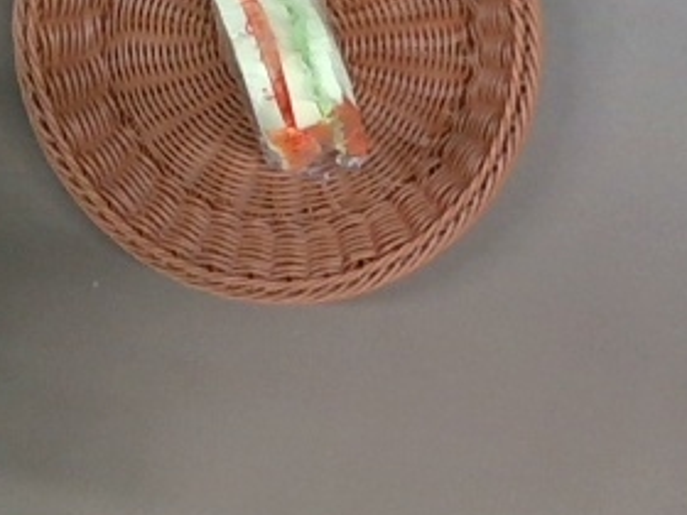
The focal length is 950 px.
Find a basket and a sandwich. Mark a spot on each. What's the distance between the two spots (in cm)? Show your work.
Basket: pixel (435, 15), depth ≈ 56.1 cm
Sandwich: pixel (280, 40), depth ≈ 48.5 cm
Difference in the image plane ≈ 8.7 cm
Depth difference = 56.1 - 48.5 = 7.6 cm
Distance = √(difference in the image plane² + depth difference²) = √(8.7² + 7.6²) = 11.6 cm
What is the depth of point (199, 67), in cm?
57.0
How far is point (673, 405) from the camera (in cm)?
64.6
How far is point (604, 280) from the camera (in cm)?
62.2
